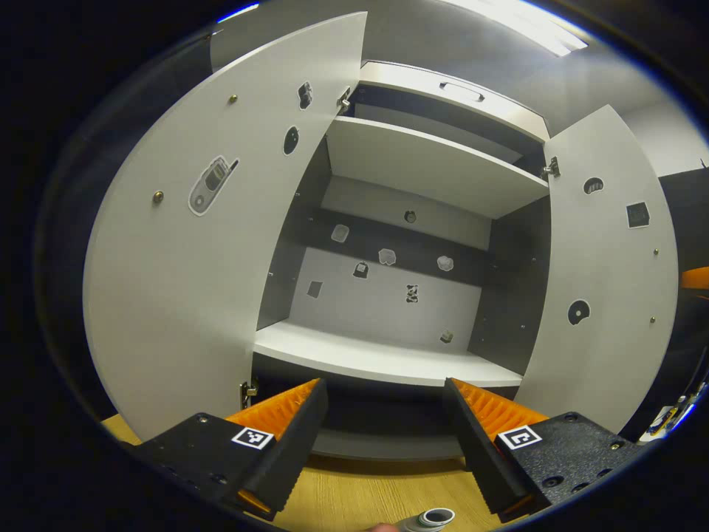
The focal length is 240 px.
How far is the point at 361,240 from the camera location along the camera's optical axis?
591 mm

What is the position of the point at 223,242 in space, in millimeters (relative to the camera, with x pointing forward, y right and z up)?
(188, -118, 24)

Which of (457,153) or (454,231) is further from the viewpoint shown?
(454,231)

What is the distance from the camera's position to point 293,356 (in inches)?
11.74

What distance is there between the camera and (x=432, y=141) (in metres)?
0.36

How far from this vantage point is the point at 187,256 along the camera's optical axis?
142mm

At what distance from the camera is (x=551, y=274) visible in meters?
0.31

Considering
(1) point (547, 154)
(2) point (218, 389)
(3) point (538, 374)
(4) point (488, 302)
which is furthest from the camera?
(4) point (488, 302)

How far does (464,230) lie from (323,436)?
0.67 meters

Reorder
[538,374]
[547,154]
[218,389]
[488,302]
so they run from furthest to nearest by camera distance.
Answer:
[488,302] > [547,154] > [538,374] > [218,389]

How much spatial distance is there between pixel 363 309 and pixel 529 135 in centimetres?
65.7

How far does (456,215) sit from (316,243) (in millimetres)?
389

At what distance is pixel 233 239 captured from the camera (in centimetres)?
20.4

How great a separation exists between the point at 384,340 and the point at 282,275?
0.30 m

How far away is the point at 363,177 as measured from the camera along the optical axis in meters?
0.58

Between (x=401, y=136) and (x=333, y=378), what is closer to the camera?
(x=401, y=136)

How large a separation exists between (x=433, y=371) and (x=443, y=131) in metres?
0.62

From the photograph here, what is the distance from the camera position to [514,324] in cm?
39.5

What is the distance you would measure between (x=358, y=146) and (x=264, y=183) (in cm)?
29.7

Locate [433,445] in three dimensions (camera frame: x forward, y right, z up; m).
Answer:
(0.333, 0.145, -0.424)

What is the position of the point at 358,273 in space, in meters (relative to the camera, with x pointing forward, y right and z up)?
(0.588, 0.010, -0.020)

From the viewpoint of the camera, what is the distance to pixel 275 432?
0.08 metres

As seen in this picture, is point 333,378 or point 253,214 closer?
point 253,214
